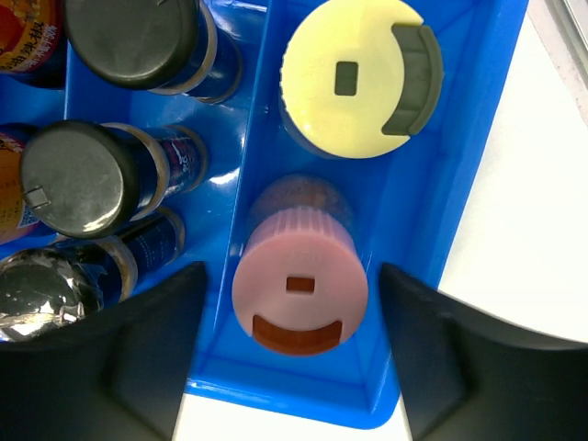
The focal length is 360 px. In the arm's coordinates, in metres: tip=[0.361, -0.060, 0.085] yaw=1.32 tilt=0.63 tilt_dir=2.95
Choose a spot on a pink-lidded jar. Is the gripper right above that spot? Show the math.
Pink-lidded jar: at (299, 294)
Going straight down, the gripper lands at: (290, 269)
Offset right in the picture ≈ 0.004 m
Offset up in the picture ≈ 0.003 m
Picture right, in the arm's axes = (cos(yaw), sin(yaw)) = (cos(1.32), sin(1.32)) = (0.248, 0.969)
Picture up, in the arm's axes = (-sin(yaw), cos(yaw)) = (-0.969, 0.248)
Move = offset right × picture right + offset up × picture up = 0.004 × (0.248, 0.969) + 0.003 × (-0.969, 0.248) = (-0.002, 0.005) m
New position = tip + move = (0.361, -0.060) + (-0.002, 0.005) = (0.359, -0.055) m
Length of the move = √((-0.002)² + 0.005²) = 0.005 m
Lined up (within 0.02 m)? 0.005 < 0.02, so yes
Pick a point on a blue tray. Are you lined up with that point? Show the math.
Blue tray: at (276, 393)
Going straight down, the gripper lands at: (290, 269)
Offset right in the picture ≈ -0.007 m
Offset up in the picture ≈ -0.062 m
Picture right, in the arm's axes = (cos(yaw), sin(yaw)) = (cos(1.32), sin(1.32)) = (0.248, 0.969)
Picture up, in the arm's axes = (-sin(yaw), cos(yaw)) = (-0.969, 0.248)
Move = offset right × picture right + offset up × picture up = -0.007 × (0.248, 0.969) + (-0.062) × (-0.969, 0.248) = (0.058, -0.022) m
New position = tip + move = (0.361, -0.060) + (0.058, -0.022) = (0.419, -0.082) m
Length of the move = √(0.058² + (-0.022)²) = 0.062 m
Lined up (within 0.02 m)? 0.062 ≥ 0.02, so no
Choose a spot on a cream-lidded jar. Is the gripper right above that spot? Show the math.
Cream-lidded jar: at (353, 78)
Going straight down, the gripper lands at: (290, 269)
Offset right in the picture ≈ 0.020 m
Offset up in the picture ≈ 0.069 m
Picture right, in the arm's axes = (cos(yaw), sin(yaw)) = (cos(1.32), sin(1.32)) = (0.248, 0.969)
Picture up, in the arm's axes = (-sin(yaw), cos(yaw)) = (-0.969, 0.248)
Move = offset right × picture right + offset up × picture up = 0.020 × (0.248, 0.969) + 0.069 × (-0.969, 0.248) = (-0.062, 0.036) m
New position = tip + move = (0.361, -0.060) + (-0.062, 0.036) = (0.299, -0.024) m
Length of the move = √((-0.062)² + 0.036²) = 0.072 m
Lined up (within 0.02 m)? 0.072 ≥ 0.02, so no
